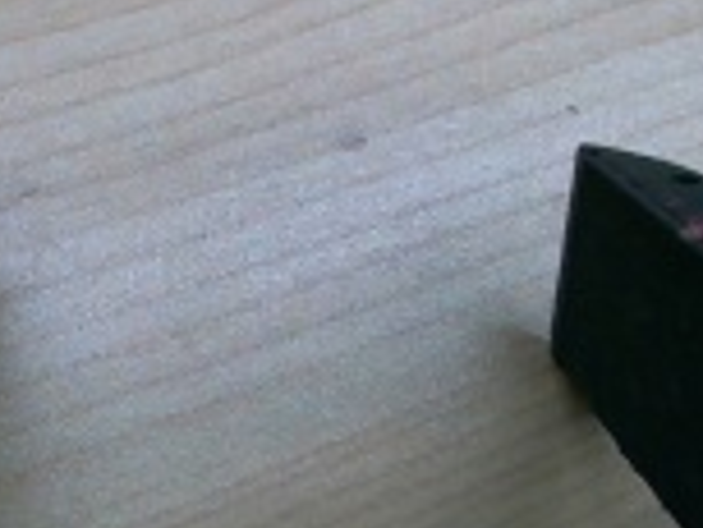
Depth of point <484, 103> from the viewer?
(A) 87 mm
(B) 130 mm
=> B
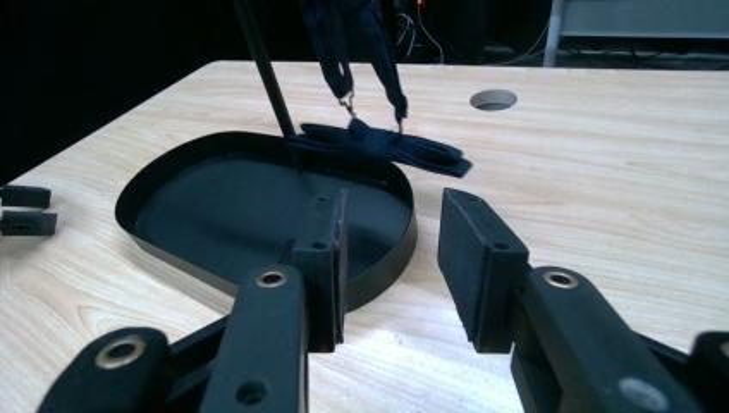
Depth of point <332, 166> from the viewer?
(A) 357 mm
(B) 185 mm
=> A
